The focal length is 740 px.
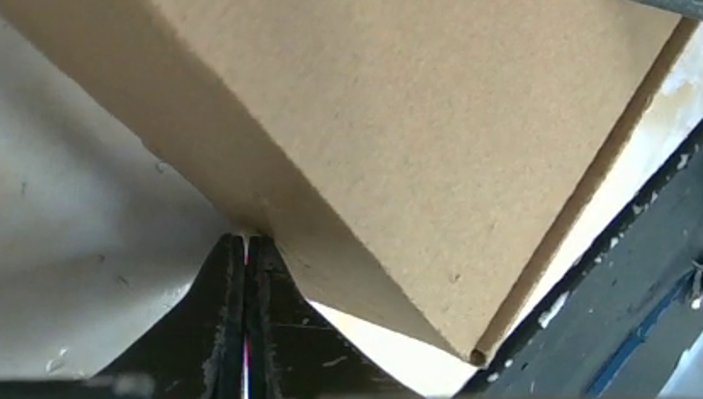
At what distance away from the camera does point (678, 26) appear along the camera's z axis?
0.502ft

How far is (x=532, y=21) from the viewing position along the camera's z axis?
0.376ft

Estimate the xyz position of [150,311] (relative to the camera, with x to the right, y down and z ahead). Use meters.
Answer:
(-0.040, 0.022, 0.142)

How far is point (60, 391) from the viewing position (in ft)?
0.106

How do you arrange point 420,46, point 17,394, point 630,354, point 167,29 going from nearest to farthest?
point 17,394 → point 167,29 → point 420,46 → point 630,354

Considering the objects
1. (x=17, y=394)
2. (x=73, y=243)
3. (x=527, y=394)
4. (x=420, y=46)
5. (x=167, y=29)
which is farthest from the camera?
(x=527, y=394)

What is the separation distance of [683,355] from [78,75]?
1.146 feet

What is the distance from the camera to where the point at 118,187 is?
0.128 m

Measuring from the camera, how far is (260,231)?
141 mm

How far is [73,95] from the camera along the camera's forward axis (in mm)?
116

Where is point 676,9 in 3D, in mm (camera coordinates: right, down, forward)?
(52, -31, 126)

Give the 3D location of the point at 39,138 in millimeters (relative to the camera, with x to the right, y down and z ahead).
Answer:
(-51, -10, 114)

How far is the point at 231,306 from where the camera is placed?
0.106 metres

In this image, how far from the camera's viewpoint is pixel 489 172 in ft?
0.393

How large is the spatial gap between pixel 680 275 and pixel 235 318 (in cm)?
29.0

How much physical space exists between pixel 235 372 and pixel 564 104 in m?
0.073

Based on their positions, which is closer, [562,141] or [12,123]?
[12,123]

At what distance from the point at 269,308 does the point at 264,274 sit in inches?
0.64

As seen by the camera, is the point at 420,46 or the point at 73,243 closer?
the point at 420,46

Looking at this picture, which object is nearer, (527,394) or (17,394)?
(17,394)

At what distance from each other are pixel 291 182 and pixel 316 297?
7.3 centimetres

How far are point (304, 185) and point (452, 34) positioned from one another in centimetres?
3.0

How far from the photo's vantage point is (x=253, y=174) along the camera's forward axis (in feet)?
0.350
